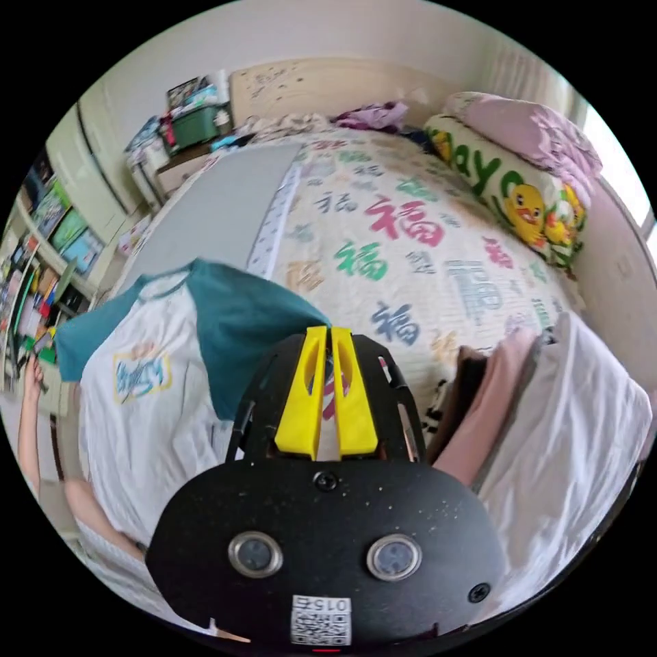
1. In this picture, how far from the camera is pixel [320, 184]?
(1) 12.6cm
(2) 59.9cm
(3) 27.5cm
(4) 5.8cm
(2)
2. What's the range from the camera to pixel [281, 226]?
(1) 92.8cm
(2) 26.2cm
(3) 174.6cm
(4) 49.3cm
(4)
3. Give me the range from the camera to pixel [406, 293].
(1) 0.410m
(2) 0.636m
(1)
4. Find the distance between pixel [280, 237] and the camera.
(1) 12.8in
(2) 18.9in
(2)
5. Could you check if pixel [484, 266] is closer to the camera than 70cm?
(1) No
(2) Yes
(2)
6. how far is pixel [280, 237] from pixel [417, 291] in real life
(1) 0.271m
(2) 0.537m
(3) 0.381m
(3)
